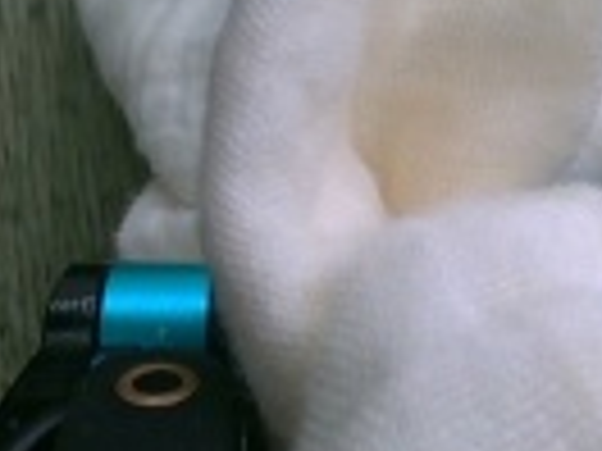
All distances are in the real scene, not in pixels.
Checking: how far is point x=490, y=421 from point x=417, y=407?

0.005 meters

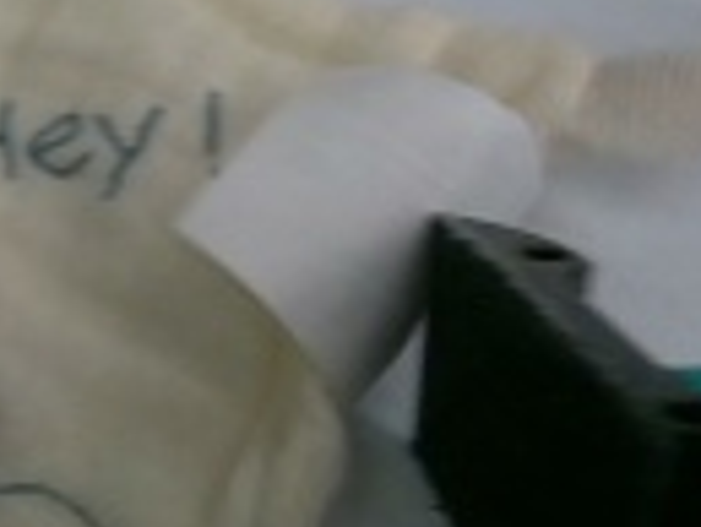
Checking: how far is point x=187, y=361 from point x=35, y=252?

0.024 meters

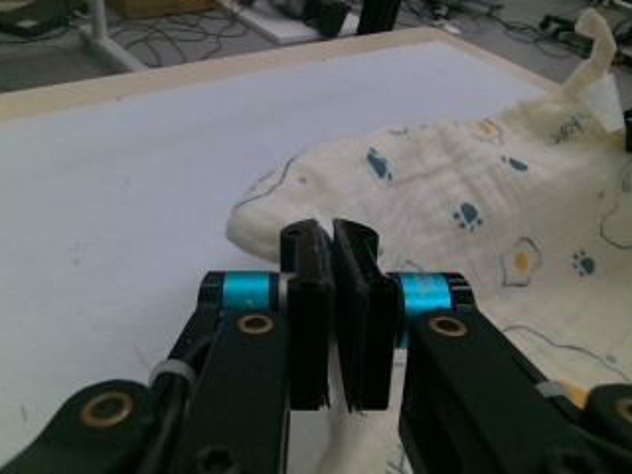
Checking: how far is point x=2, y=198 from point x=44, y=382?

0.113 meters

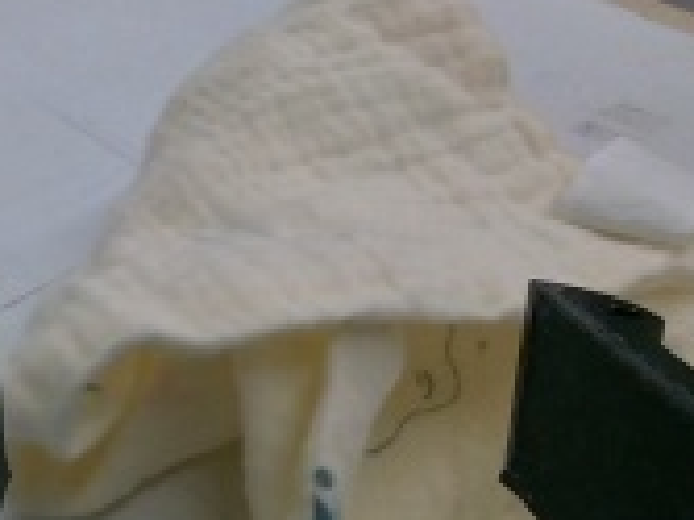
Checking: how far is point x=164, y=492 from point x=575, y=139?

0.243 meters

